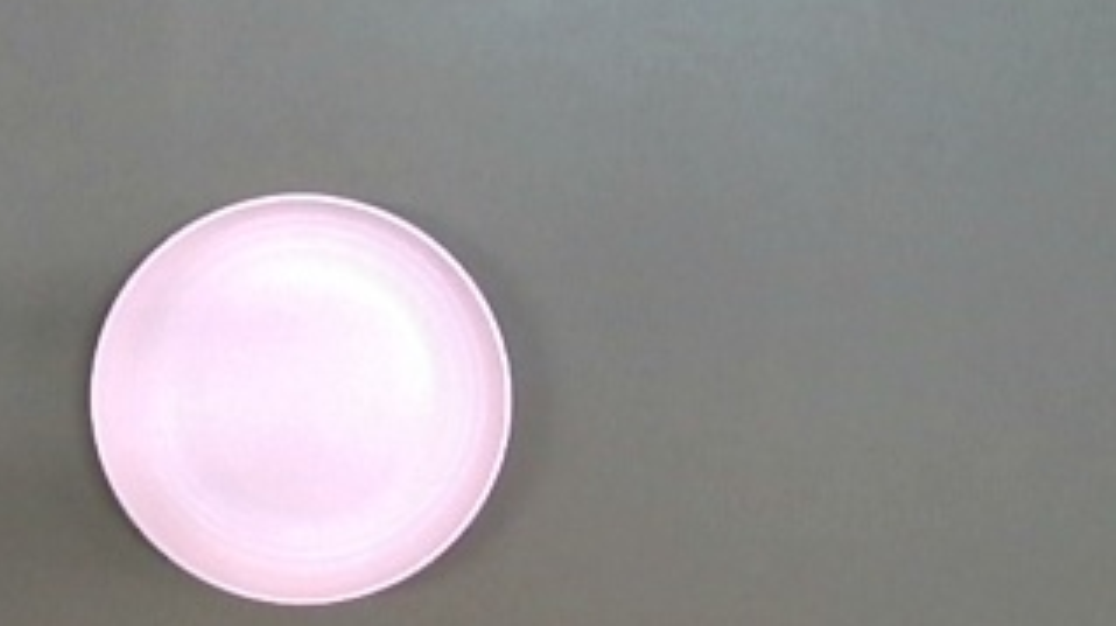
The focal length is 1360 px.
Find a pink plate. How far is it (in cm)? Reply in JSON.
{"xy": [299, 365], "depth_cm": 64.7}
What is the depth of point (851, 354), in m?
0.662
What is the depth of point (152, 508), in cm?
64.6
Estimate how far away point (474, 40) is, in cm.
63.4
